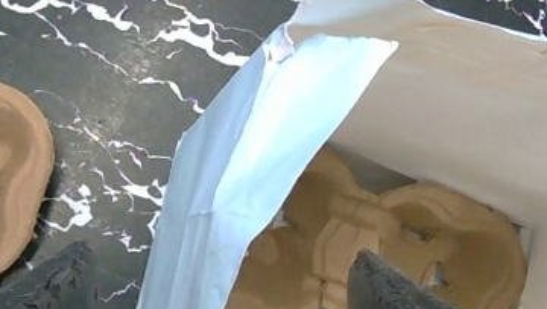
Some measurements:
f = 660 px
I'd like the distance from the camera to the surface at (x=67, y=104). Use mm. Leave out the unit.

389

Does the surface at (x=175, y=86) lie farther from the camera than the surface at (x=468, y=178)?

Yes.

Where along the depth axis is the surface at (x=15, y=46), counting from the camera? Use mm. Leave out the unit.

386

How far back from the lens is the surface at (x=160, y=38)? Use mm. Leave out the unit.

409

